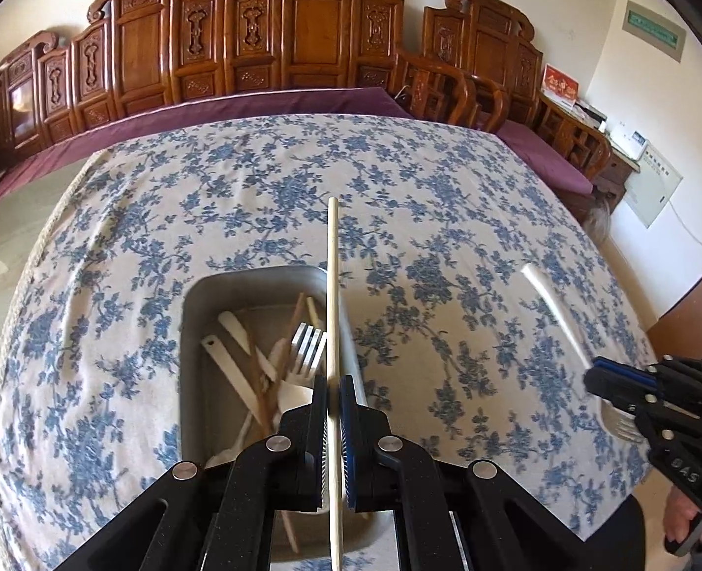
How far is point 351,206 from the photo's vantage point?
0.383 metres

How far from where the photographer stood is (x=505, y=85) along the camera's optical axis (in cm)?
112.7

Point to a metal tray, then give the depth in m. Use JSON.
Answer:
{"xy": [197, 368], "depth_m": 0.210}

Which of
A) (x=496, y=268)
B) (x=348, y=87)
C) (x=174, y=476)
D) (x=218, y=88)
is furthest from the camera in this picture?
(x=348, y=87)

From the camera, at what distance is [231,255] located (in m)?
0.308

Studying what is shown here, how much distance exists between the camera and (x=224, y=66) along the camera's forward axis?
87.4 cm

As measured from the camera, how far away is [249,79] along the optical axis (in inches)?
37.27

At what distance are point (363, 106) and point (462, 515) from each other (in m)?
1.105

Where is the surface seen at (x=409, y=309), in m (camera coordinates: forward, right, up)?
(0.296, 0.058, -0.024)

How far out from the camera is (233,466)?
6.4 centimetres

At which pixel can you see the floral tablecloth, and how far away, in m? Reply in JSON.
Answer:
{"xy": [138, 250], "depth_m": 0.296}

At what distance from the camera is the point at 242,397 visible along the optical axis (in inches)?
7.82

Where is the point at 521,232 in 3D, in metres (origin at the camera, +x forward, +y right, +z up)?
(0.418, 0.269, 0.088)

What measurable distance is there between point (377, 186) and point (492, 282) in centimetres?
20.7

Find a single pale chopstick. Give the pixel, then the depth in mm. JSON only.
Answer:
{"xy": [333, 290], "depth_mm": 144}

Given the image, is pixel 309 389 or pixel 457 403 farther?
pixel 457 403

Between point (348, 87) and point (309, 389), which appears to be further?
point (348, 87)

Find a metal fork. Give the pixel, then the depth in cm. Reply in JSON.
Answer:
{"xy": [308, 349], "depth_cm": 22.6}

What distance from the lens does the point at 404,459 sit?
7.0 cm

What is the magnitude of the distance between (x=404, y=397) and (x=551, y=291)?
0.264m

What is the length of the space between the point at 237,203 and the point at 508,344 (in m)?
0.363
